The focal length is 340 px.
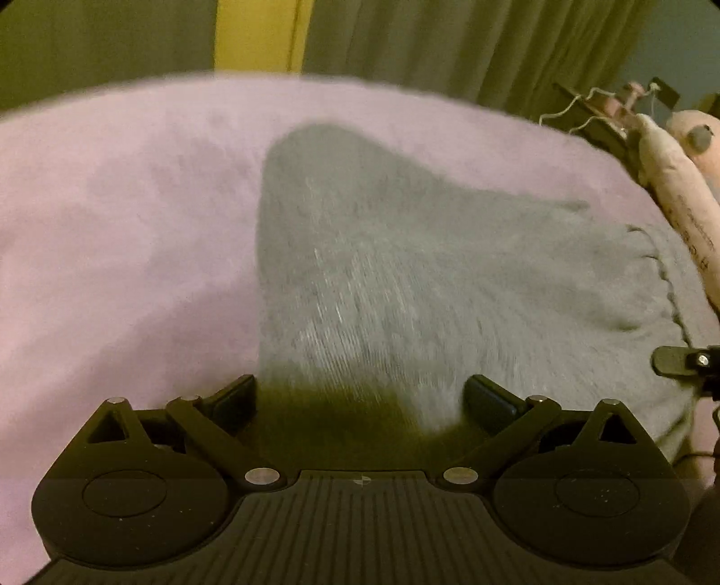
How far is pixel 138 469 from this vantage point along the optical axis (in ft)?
0.181

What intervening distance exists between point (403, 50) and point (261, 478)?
1.237 m

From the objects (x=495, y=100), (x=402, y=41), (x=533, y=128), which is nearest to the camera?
(x=533, y=128)

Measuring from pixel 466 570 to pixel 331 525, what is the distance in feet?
0.084

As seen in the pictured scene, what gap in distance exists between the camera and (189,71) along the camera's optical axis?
743 mm

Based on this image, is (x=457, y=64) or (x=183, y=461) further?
(x=457, y=64)

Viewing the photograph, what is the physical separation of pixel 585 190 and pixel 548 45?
1144mm

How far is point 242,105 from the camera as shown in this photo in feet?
0.855

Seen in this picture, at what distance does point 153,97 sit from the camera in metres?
0.245

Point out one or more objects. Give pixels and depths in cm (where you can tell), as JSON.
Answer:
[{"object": "pink blanket", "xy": [126, 234]}, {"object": "pink plush toy", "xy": [675, 179]}, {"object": "yellow strip", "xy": [256, 35], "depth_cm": 72.2}]

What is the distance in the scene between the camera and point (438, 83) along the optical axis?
40.86 inches

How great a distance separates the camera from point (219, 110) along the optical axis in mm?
249

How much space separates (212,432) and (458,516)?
64 mm

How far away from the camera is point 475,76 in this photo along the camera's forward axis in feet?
3.384

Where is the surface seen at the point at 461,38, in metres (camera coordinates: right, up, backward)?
(0.343, 0.933, -0.889)

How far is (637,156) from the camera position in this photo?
0.580m

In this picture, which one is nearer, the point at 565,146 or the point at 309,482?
the point at 309,482

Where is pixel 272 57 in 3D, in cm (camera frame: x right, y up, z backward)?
(-28.0, 73.8, -79.7)
